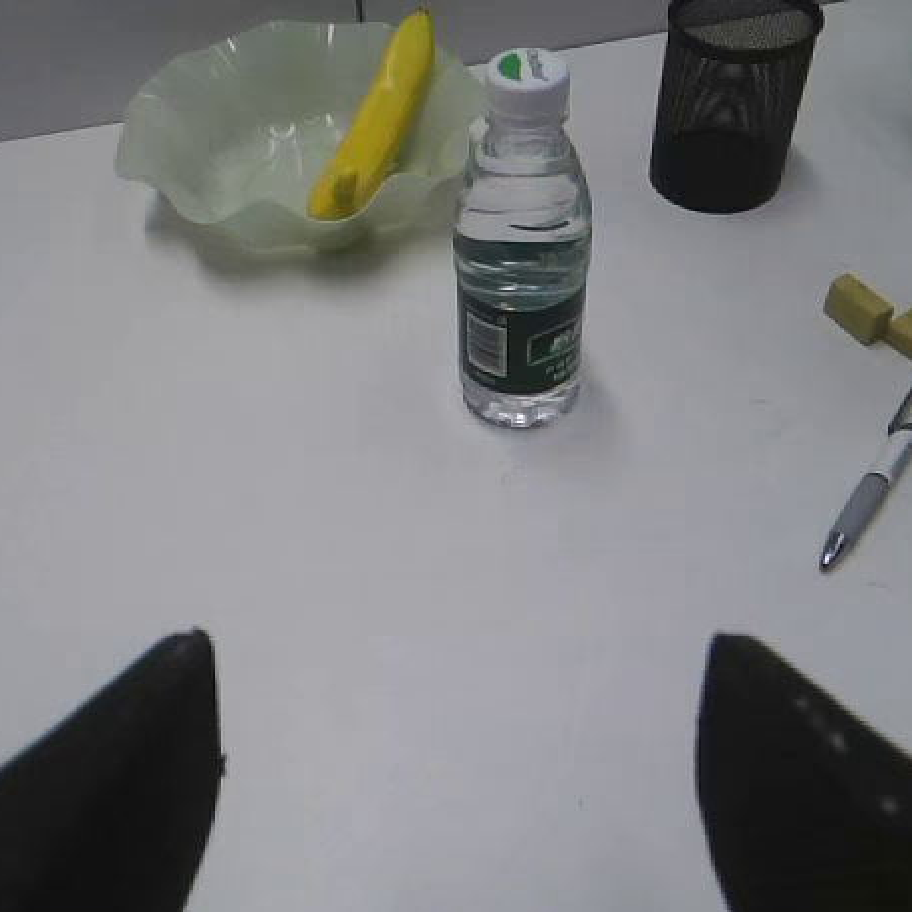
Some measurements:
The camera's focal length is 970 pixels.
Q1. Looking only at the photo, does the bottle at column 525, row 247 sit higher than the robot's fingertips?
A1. yes

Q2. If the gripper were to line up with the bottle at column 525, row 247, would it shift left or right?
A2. right

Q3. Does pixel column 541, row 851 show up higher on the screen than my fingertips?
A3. no

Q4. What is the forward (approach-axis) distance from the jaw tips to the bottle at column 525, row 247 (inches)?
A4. 11.5

